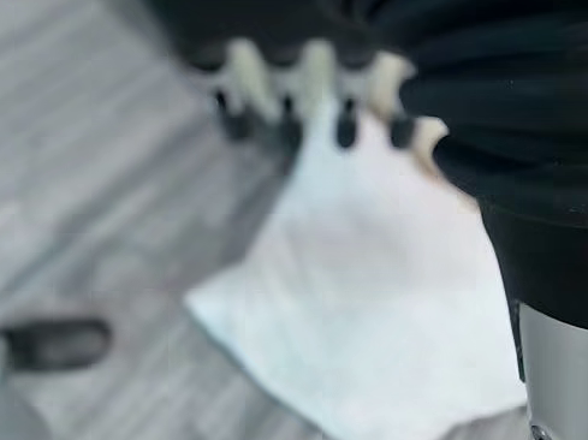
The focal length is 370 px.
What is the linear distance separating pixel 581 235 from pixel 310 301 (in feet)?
1.475

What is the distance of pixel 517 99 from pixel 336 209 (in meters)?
0.456

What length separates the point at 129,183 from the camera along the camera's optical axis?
0.649m

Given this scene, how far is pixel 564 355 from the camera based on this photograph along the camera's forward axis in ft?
0.276

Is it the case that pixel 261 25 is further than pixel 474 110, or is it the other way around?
pixel 261 25

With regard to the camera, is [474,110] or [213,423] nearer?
[474,110]

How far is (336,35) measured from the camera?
0.119m

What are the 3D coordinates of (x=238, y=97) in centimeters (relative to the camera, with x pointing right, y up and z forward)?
(-2.1, 4.7, 14.7)

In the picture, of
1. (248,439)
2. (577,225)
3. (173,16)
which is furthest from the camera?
(248,439)

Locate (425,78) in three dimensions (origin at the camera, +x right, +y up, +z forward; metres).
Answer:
(0.027, 0.029, 0.076)

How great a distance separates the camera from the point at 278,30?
0.393ft

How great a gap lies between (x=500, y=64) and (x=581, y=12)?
1.3 cm

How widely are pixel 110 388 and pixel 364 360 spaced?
14.12 inches

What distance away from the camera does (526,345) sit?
9.4cm

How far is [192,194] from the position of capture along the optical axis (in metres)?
0.654

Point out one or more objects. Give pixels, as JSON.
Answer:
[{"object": "white cushion", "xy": [357, 303]}]

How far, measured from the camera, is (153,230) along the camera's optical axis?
0.626m

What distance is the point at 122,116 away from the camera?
682 millimetres
